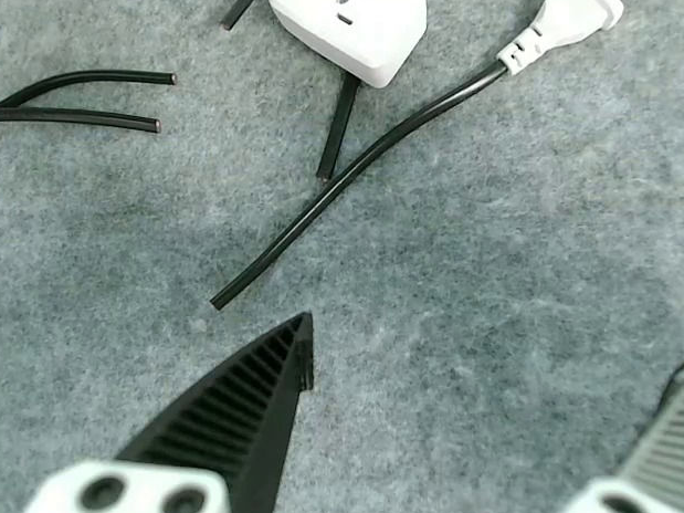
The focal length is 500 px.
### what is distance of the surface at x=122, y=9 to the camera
200 mm.

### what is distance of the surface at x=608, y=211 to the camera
167 mm.

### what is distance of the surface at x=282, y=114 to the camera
186 mm.

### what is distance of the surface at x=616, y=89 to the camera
170 mm.

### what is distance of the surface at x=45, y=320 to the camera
191 mm.

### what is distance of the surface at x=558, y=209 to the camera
169 mm.

